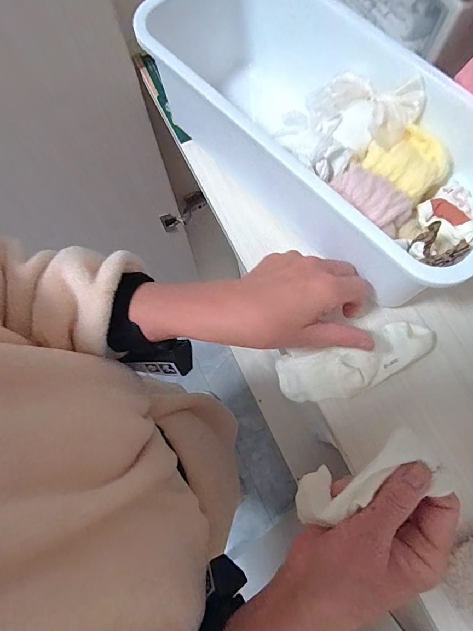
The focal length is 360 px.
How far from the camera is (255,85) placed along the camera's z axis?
0.450 meters

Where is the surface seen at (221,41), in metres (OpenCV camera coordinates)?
(-0.015, -0.292, 0.409)

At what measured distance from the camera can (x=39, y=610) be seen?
17.3cm

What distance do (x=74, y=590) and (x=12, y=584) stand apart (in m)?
0.035

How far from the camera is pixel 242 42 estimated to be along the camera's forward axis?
41.8 cm

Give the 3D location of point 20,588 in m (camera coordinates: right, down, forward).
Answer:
(-0.105, 0.134, 0.172)

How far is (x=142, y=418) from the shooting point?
31.1cm

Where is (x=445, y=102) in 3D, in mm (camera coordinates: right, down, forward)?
(173, -172, 307)

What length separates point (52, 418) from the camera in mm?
232

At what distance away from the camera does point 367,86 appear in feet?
1.091

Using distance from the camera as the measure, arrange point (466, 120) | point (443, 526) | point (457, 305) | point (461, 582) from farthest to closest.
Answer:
point (457, 305)
point (466, 120)
point (461, 582)
point (443, 526)

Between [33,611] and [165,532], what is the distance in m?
0.106

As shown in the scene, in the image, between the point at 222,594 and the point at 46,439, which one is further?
the point at 222,594

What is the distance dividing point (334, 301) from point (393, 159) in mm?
139

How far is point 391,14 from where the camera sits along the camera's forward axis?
1.211 ft

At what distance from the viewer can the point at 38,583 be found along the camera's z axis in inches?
7.04

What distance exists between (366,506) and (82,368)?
221 millimetres

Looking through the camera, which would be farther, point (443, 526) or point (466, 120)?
point (466, 120)

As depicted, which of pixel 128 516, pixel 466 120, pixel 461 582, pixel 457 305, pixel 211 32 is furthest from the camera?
pixel 211 32

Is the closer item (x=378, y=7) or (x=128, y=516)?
(x=128, y=516)

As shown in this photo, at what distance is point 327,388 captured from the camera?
0.334m

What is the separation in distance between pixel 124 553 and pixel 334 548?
134 millimetres

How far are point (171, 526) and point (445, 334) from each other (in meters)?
0.300
